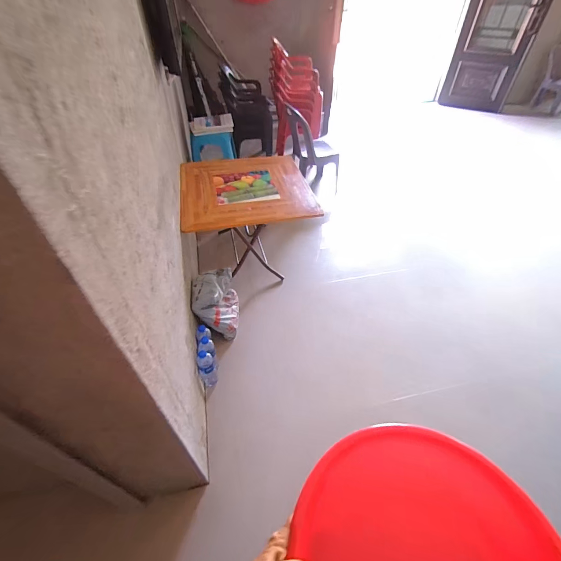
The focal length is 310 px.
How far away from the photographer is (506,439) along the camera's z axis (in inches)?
54.84

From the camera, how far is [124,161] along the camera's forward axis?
2.288 ft

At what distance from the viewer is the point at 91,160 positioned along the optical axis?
1.678 feet

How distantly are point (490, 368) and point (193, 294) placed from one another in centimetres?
145.9

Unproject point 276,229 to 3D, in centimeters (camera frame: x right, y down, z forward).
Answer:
(-2.8, -37.6, 230.8)

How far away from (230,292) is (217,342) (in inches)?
11.14

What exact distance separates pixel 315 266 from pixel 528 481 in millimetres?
1424

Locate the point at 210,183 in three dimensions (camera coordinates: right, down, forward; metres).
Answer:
(-0.382, -0.532, 1.713)

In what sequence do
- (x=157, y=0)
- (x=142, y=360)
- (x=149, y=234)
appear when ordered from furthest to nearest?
1. (x=157, y=0)
2. (x=149, y=234)
3. (x=142, y=360)

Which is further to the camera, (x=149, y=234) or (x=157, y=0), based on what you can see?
(x=157, y=0)

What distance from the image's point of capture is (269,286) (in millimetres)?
1840

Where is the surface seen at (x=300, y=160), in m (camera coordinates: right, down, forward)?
(0.155, -0.910, 2.362)

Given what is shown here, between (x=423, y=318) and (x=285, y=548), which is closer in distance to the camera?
(x=285, y=548)

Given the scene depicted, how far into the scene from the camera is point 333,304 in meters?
1.806

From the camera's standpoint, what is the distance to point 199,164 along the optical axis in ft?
6.226

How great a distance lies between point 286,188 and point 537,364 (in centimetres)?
144.3

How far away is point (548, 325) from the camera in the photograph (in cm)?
145.6

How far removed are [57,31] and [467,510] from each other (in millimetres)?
830

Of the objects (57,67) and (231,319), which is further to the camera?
(231,319)

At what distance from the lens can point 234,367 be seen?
1571mm

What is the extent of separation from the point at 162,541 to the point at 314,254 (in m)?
1.692

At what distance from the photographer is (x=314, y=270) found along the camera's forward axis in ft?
6.459

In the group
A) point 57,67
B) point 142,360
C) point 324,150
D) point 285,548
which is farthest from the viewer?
point 324,150
